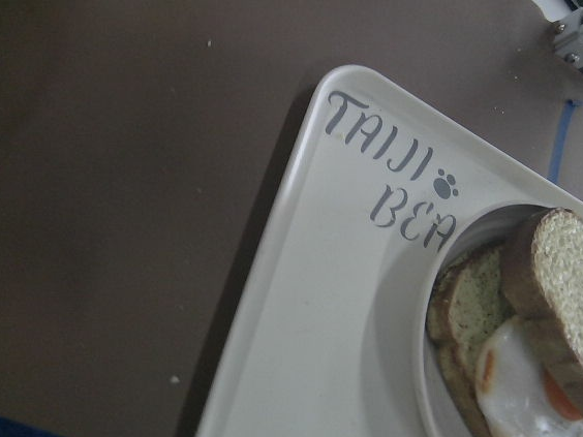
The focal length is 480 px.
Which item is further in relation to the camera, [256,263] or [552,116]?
[552,116]

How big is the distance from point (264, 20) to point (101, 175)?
13.3 cm

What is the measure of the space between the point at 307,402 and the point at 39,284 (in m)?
0.142

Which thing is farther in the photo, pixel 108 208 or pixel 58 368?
pixel 108 208

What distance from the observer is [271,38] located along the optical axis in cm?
28.4

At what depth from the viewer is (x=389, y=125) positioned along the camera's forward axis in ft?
1.002

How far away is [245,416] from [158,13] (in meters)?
0.215

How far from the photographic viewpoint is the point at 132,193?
0.237 meters

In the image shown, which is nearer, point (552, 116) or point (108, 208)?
point (108, 208)

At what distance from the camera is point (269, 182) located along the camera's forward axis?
266 millimetres

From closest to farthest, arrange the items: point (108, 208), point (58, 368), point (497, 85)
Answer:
1. point (58, 368)
2. point (108, 208)
3. point (497, 85)

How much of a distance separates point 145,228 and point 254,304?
0.067 meters

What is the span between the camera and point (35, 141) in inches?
8.81

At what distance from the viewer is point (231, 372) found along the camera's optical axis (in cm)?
23.6

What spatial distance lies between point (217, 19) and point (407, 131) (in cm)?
13.6

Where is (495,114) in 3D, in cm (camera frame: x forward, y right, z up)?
(34.9, 14.8, 7.6)

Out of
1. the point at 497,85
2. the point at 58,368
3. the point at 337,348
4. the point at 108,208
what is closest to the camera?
the point at 58,368

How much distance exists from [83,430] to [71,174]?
116 mm

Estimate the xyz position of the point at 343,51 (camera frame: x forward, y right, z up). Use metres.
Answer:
(0.304, 0.033, 0.106)

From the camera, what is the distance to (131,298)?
0.227m

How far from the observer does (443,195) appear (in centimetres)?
31.2

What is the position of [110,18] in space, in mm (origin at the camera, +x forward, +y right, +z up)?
(248, -94, 104)

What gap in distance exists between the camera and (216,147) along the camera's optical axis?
0.847 feet
